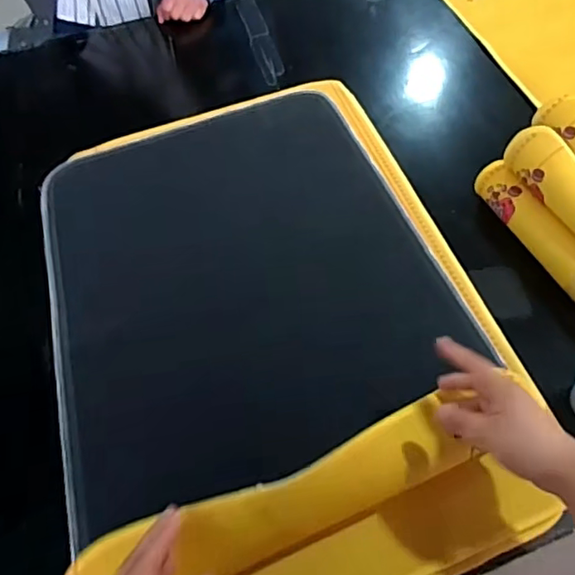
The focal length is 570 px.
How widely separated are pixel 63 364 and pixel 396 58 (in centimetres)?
83.2

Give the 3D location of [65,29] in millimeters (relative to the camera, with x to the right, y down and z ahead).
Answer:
(-470, -575, 1291)

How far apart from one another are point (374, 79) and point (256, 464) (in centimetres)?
75.8

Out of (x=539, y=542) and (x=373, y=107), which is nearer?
(x=539, y=542)

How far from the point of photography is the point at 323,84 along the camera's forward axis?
1001mm

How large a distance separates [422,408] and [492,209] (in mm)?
343

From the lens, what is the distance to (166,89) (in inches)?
57.80

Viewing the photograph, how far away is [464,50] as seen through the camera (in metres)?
1.060

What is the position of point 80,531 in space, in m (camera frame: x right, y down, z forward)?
(-0.205, 0.248, 0.652)

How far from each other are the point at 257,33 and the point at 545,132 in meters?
0.712

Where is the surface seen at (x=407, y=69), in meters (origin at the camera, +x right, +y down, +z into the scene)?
(0.246, -0.444, 1.081)

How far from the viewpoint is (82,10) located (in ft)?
4.155

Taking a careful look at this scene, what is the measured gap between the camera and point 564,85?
3.062ft

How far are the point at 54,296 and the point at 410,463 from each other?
0.541 metres

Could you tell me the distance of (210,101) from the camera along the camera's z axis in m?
1.483

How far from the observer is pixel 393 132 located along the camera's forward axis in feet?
3.213

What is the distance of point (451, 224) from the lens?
2.651 feet

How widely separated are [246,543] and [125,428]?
0.861ft

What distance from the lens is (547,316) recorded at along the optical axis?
26.86 inches
